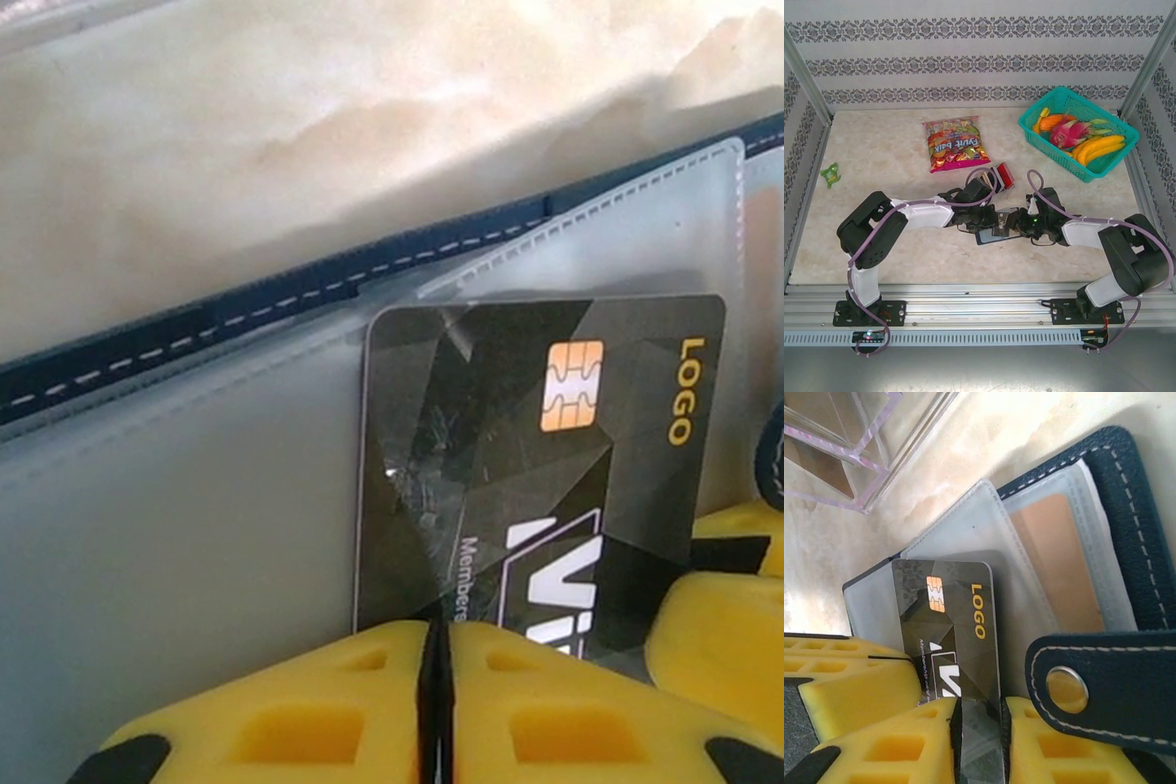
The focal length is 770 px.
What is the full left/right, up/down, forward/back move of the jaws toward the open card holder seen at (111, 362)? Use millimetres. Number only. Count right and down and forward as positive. (-32, -40, -1)
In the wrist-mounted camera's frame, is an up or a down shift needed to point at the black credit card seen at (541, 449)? up
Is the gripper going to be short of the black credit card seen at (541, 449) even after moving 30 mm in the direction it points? No.
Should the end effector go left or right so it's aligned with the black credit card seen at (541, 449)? right
